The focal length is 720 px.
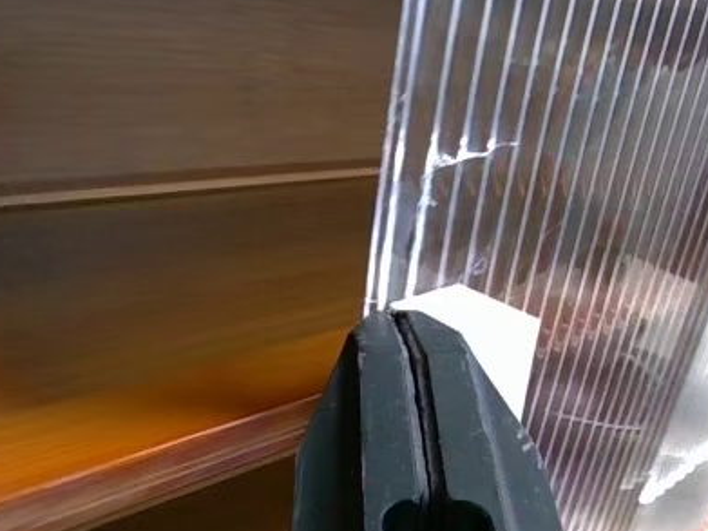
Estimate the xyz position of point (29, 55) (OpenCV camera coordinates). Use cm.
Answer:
(-6.9, -4.5, 15.3)

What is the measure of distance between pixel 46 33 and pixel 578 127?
0.115 metres

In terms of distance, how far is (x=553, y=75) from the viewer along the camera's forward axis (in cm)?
14.1

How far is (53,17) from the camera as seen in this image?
154mm

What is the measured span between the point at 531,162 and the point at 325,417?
0.084 metres

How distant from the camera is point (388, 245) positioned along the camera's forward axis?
0.402 feet

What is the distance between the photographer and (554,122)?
0.480 feet

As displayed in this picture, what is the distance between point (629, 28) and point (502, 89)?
1.69 inches

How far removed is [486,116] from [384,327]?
5.1 centimetres

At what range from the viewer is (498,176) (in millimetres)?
139

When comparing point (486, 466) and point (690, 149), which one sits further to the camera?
point (690, 149)

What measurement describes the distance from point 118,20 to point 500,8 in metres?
0.088

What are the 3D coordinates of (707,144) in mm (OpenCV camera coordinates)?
(92, -32, 188)

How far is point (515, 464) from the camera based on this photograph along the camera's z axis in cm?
7.5

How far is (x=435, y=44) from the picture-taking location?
0.383 feet

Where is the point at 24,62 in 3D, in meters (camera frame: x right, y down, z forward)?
(-0.070, -0.043, 0.153)

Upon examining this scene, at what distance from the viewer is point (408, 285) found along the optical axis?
128mm

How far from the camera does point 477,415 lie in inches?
3.15

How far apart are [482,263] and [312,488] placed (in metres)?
0.082
